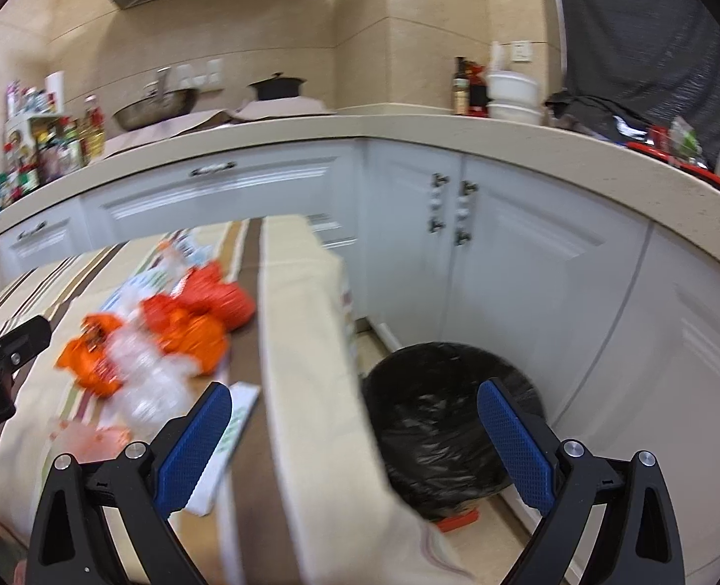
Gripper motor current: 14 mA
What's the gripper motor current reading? 14 mA
Range to the surface at (91, 294)? Report lengths in cm. Reply in plain English. Relative to the camera, the surface at (91, 294) sits at a depth of 29.3 centimetres.
Estimate how far from the lens the white packet at (230, 439) is. Report lengths in cm. Reply in plain English. Relative to the camera, the white packet at (230, 439) sits at a depth of 14.6 centimetres.
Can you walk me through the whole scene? It's a kitchen with pale cabinets and a light countertop holding bottles, a pan, a pot and white tubs. In front is a table with a striped cloth, with crumpled orange, red and clear plastic bags on it. A bin with a black liner stands on the floor beside the table, and the gripper's two blue-padded fingers are in the foreground.
From the camera, how far is the black-lined bin at (449, 414)? Report lengths in cm. Reply in plain English. The z-distance from the camera to the black-lined bin at (449, 414) is 48.4 centimetres.
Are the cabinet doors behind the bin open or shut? They're shut.
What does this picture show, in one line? A two-fingered gripper in a kitchen, facing a table with crumpled plastic bags and a black-lined bin on the floor.
